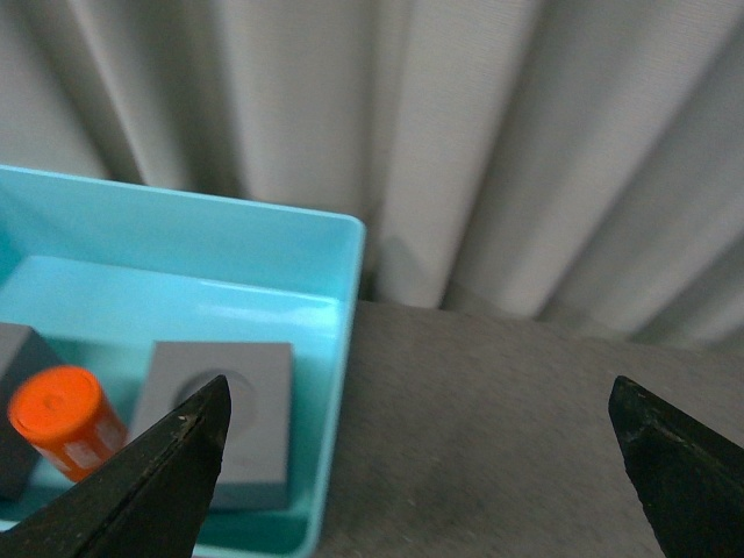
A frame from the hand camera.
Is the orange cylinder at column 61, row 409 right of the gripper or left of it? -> left
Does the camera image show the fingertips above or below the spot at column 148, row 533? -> above
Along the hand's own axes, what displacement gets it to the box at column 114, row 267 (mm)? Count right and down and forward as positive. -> (-248, 130, 299)
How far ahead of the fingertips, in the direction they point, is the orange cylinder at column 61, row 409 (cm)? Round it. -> 12
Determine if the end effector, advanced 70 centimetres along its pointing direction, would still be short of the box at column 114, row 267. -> no
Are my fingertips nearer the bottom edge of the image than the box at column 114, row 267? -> yes
